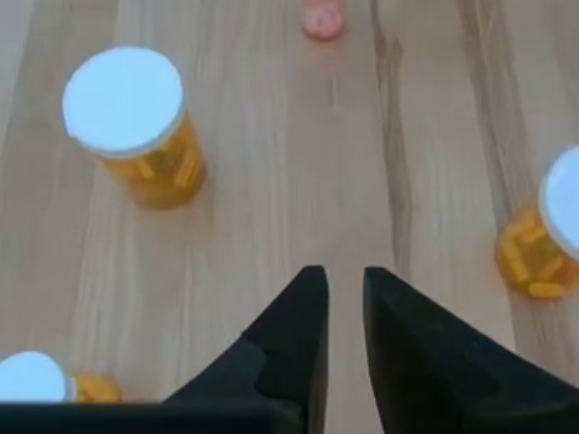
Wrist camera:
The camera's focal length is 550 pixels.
Q: Suppose this picture is shown in an ordinary, unmirrored preview. Does the small white cap located at <122, 101> appear on the right or left side of the small amber bottle located at <29, 379>?
A: right
Q: With y measured upward from the image's bottom edge, is the y of the small amber bottle located at <29, 379> less than the y of the small white cap located at <122, 101>?
A: yes
Q: Suppose the small amber bottle located at <29, 379> is dragged straight away from the small white cap located at <122, 101>. Which way does it move in the camera's view, left or right?
A: left
